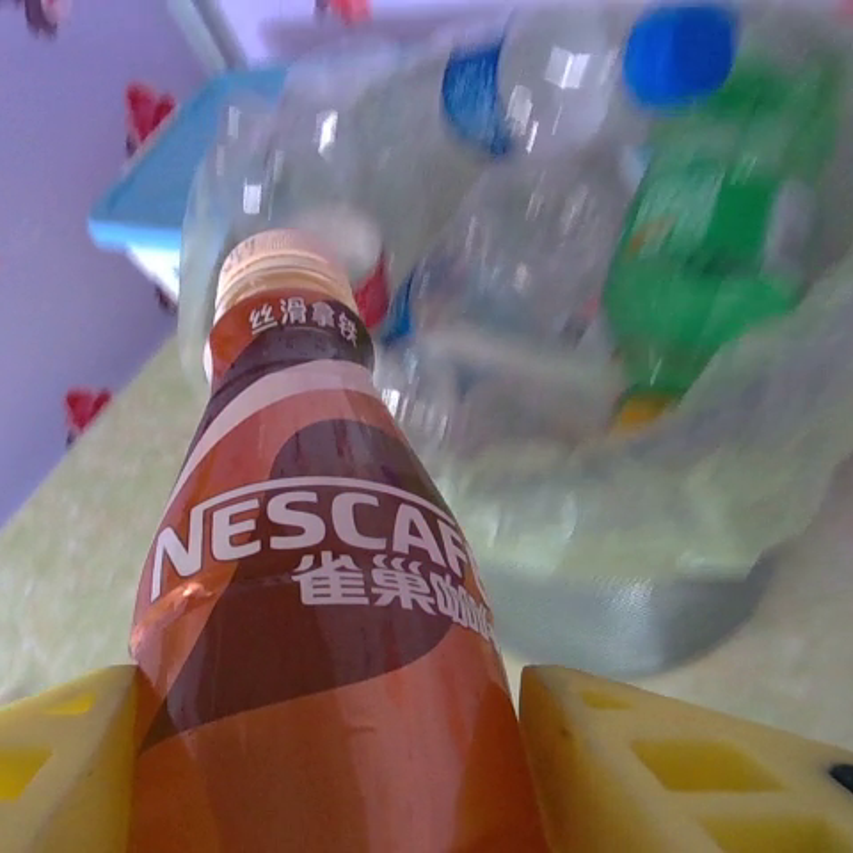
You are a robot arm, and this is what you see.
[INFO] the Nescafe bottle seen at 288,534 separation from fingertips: 25 mm
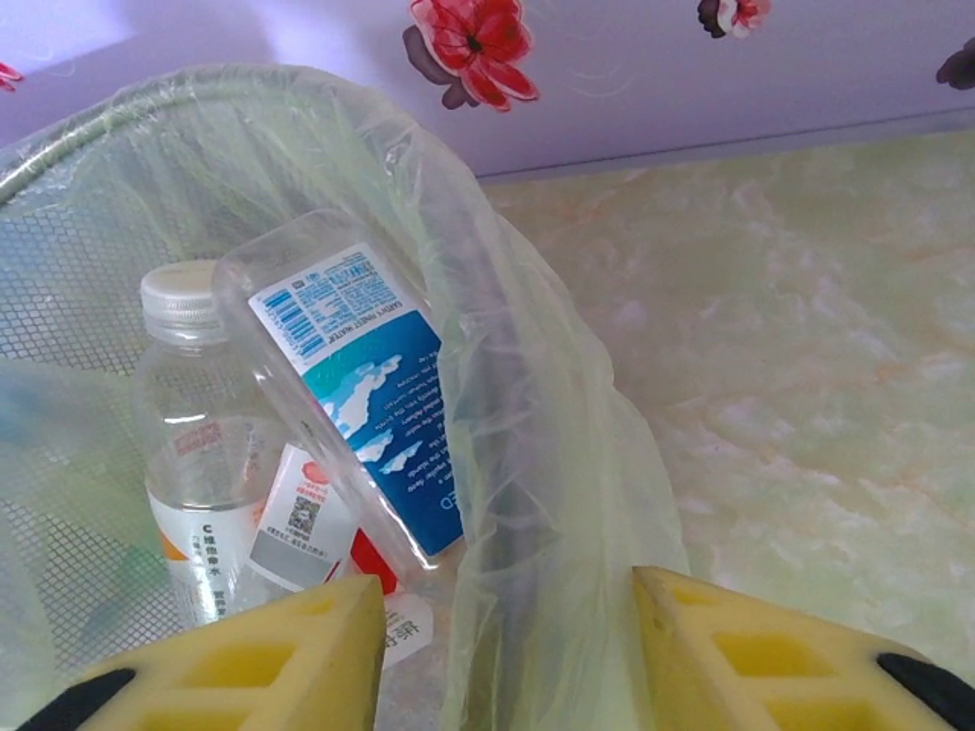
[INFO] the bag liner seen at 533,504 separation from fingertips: 20 mm
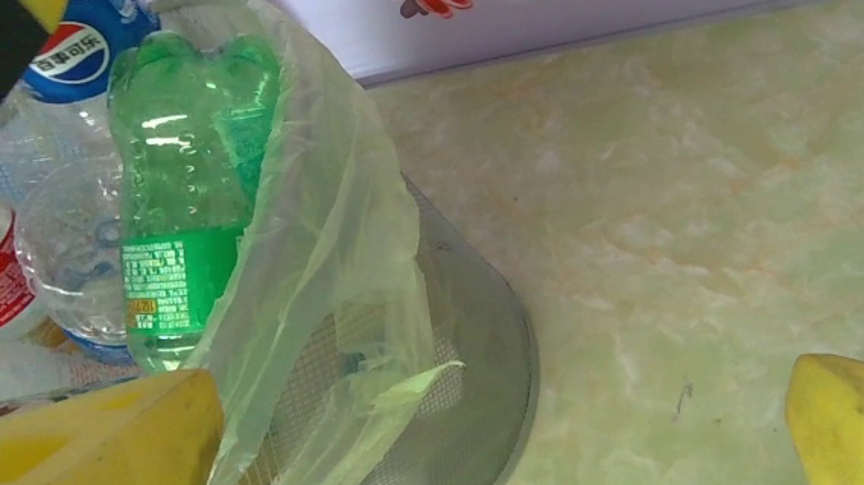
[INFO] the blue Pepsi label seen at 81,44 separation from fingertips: 211 mm
